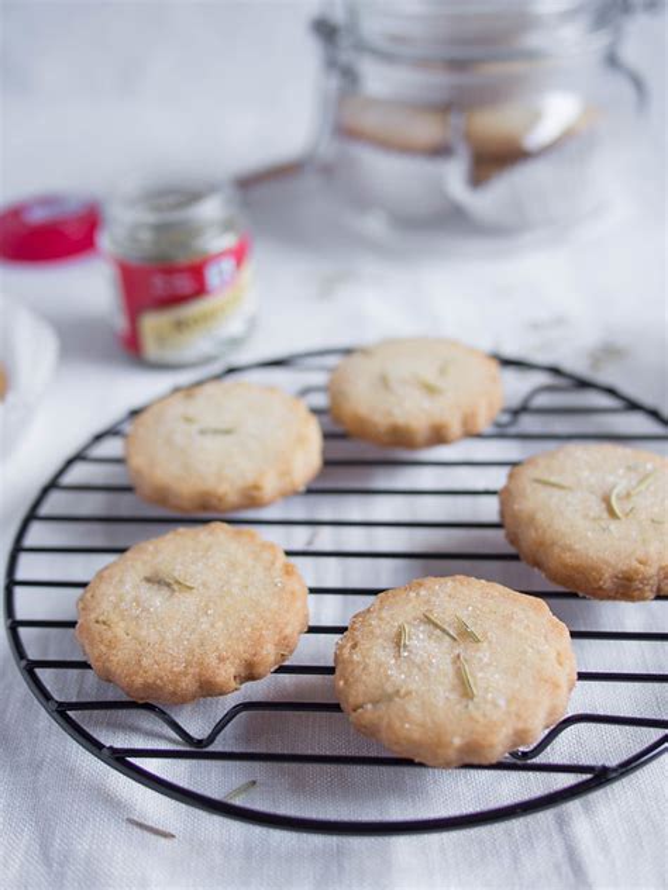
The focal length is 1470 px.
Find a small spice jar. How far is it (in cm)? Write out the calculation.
Position in the image: (179, 271)
Edge pixels: (168, 186), (190, 364)
Size in pixels = sqrt((190 - 168)^2 + (364 - 186)^2) = 179 px
Real size: about 6.7 cm
Distance from the camera = focal length * real size / size in pixels = 1470 * 6.7 / 179 = 55.0 cm
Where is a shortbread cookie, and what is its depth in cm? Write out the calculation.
Position in the image: (455, 672)
Edge pixels: (337, 672), (574, 669)
Size in pixels = sqrt((574 - 337)^2 + (672 - 669)^2) = 237 px
Real size: about 6.2 cm
Distance from the camera = focal length * real size / size in pixels = 1470 * 6.2 / 237 = 38.5 cm
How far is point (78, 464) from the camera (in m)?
0.51
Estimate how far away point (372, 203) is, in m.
0.62
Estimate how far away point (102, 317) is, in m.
0.61
